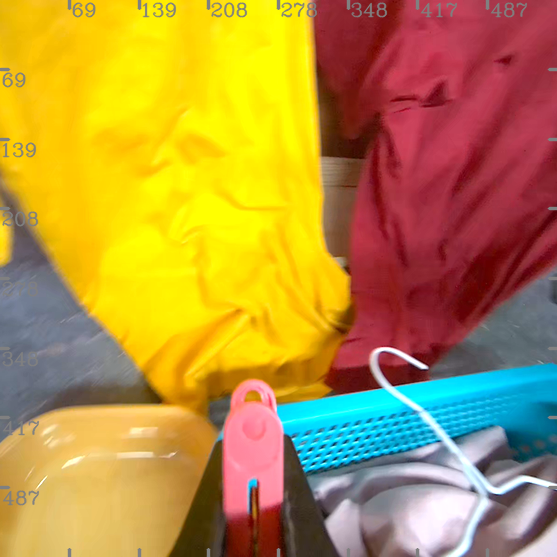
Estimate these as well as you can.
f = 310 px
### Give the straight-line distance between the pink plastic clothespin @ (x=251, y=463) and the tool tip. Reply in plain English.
Measured from the fingertips, the pink plastic clothespin @ (x=251, y=463) is 1.4 in away.

